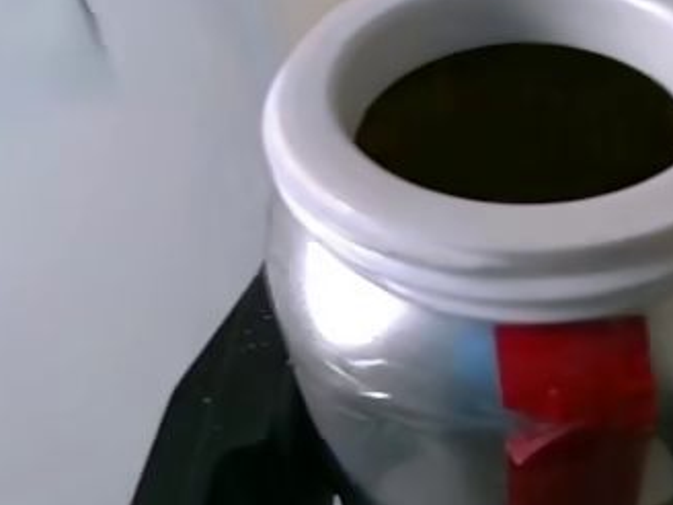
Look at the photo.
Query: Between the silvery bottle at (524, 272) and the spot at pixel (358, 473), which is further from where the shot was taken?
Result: the spot at pixel (358, 473)
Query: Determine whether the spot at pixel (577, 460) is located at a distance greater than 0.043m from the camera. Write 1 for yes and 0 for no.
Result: 1
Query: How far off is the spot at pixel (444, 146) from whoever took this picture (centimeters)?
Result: around 9.7cm
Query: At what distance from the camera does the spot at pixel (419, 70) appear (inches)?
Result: around 3.5in
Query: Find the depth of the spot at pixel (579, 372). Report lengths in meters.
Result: around 0.065m
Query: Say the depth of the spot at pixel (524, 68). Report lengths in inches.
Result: around 3.6in
